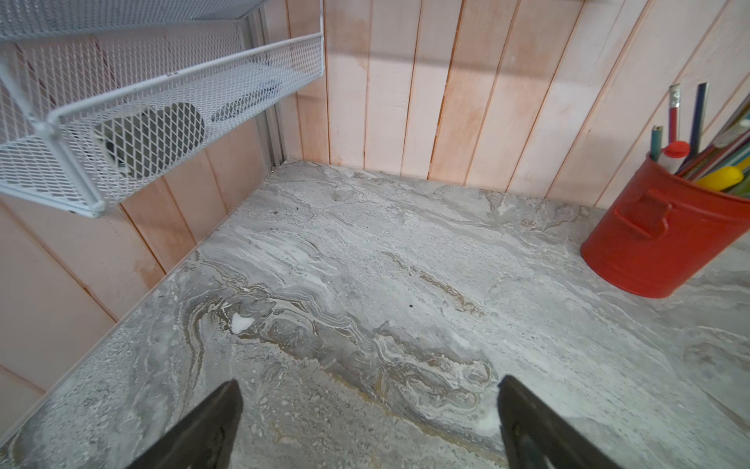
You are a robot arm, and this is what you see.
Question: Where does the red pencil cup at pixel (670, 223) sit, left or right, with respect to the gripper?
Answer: Relative to the gripper, the red pencil cup at pixel (670, 223) is on the right.

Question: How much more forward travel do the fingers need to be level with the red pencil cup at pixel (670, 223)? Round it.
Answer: To be level with the red pencil cup at pixel (670, 223), the gripper must still advance 15 cm.

